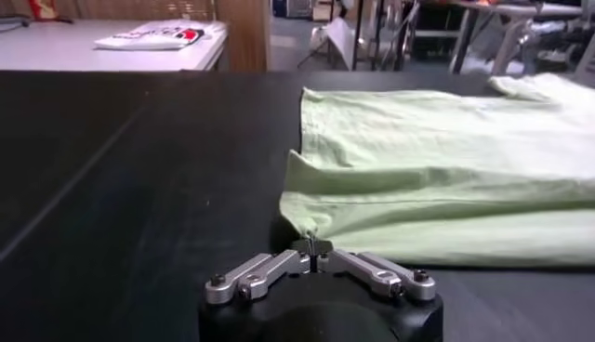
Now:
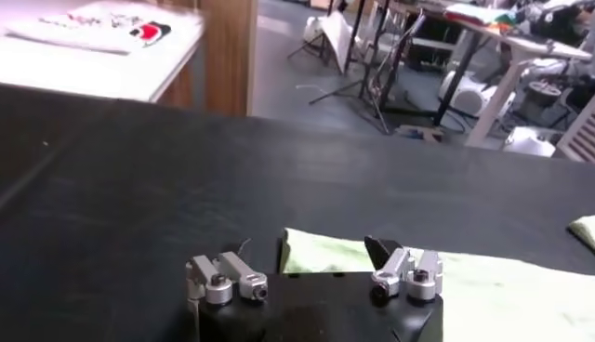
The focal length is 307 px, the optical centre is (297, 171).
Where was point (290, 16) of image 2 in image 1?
[296, 31]
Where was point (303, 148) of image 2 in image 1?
[316, 81]
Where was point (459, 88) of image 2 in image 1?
[466, 68]
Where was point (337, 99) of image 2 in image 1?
hidden
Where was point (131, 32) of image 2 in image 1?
[177, 36]
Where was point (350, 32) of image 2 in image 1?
[353, 34]
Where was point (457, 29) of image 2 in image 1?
[458, 16]
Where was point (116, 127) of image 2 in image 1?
[187, 82]
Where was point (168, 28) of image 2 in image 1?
[202, 31]
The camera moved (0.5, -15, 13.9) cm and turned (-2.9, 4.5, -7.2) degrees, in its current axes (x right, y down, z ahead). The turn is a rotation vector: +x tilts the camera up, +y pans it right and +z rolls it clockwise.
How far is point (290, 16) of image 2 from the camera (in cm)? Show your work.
Same point in image 1: (296, 31)
Lens distortion: small
Corrected for the turn = (296, 31) rotated by (2.9, -4.5, 7.2) degrees = (291, 11)
Parallax in y = 11 - 16 = -5 px, too small to triangulate
Estimated depth: about 458.8 cm
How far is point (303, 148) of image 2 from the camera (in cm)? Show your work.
Same point in image 1: (316, 81)
Lens distortion: small
Corrected for the turn = (316, 81) rotated by (2.9, -4.5, 7.2) degrees = (304, 66)
Parallax in y = 66 - 148 = -82 px
Pixels from centre = 66 - 171 = -105 px
Depth = (focal length * move down - pixels from centre * move ahead) / parallax = (307 * (-15) - (-105) * 13.9) / (-82) = (-4605 - (-1459.5)) / (-82) = -3145.5 / (-82) = 38.4 cm
